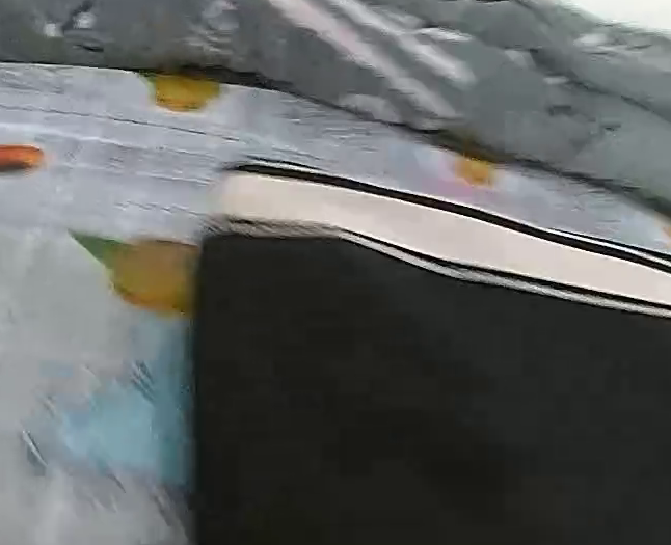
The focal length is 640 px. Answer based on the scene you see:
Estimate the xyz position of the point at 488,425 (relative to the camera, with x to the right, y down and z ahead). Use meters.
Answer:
(0.051, 0.049, 0.204)

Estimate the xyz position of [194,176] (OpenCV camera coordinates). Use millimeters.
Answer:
(-88, -64, 404)

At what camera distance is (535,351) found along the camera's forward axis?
24.5 cm

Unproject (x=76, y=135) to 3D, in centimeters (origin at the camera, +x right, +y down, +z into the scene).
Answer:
(-17.2, -10.1, 40.9)

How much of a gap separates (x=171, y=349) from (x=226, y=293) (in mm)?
36

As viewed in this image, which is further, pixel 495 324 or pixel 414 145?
pixel 414 145

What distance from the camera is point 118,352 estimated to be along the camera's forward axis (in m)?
0.235

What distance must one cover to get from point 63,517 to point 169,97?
36.5 cm

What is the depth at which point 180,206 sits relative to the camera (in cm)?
36.2

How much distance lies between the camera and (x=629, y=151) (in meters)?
0.553

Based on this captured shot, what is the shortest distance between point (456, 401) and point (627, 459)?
2.85 inches

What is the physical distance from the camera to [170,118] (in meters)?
0.447

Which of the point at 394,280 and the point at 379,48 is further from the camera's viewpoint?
the point at 379,48

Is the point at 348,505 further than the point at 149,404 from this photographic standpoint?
No

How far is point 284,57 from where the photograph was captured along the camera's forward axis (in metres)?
0.479

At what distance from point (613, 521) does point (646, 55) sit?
1.709ft

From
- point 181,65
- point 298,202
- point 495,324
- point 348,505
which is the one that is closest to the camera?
point 348,505

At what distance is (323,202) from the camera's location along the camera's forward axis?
28.1 cm

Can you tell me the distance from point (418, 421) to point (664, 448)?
0.362 ft

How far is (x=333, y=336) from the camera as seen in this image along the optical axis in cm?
22.1

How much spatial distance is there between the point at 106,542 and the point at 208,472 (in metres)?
0.037

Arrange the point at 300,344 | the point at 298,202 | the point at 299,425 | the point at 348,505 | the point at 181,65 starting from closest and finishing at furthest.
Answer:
the point at 348,505, the point at 299,425, the point at 300,344, the point at 298,202, the point at 181,65

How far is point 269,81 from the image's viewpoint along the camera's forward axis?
49.7 centimetres
